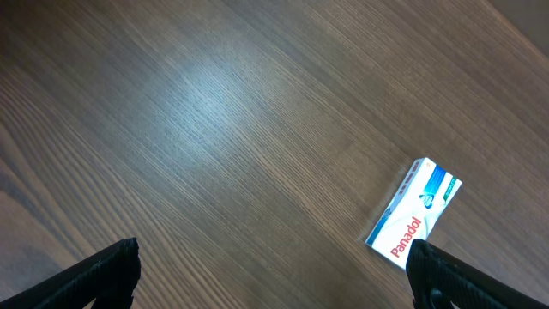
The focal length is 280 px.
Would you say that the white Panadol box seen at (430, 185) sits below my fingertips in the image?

no

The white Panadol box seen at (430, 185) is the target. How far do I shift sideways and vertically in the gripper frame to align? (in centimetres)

right 17 cm, down 10 cm

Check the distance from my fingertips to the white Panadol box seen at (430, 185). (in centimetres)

28 cm

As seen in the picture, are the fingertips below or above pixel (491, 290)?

above

